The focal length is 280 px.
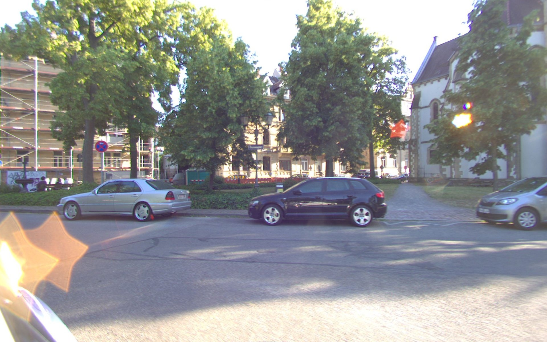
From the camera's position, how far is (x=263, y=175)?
45.0m

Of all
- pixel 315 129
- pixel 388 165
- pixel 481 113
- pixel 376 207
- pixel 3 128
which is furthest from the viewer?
pixel 388 165

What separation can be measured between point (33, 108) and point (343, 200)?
3750cm

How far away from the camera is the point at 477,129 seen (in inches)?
482

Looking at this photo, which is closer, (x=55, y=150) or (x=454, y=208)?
(x=454, y=208)

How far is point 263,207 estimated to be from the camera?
8441 mm

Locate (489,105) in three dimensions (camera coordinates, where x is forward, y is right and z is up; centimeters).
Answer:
(1136, 878, 252)

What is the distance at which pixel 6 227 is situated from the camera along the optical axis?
8417 mm

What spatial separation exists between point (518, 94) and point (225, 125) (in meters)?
12.0

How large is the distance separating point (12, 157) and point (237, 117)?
31.9 m

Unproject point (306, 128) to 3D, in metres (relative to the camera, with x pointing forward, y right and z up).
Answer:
(15.75, 2.07, 2.26)

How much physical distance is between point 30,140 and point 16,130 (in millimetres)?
1875

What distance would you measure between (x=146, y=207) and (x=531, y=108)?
14876mm

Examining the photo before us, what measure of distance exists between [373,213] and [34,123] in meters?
37.8

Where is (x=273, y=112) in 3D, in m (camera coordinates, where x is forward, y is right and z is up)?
(13.52, 0.22, 2.67)

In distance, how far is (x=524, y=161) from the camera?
21.7m

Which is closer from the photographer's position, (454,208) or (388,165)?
(454,208)

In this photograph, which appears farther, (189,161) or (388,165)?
(388,165)

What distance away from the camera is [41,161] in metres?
31.7

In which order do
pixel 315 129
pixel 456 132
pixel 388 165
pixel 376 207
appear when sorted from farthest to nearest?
pixel 388 165, pixel 315 129, pixel 456 132, pixel 376 207

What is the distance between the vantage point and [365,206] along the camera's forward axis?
7.97m

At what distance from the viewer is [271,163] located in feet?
150

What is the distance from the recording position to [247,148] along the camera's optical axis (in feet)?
46.7
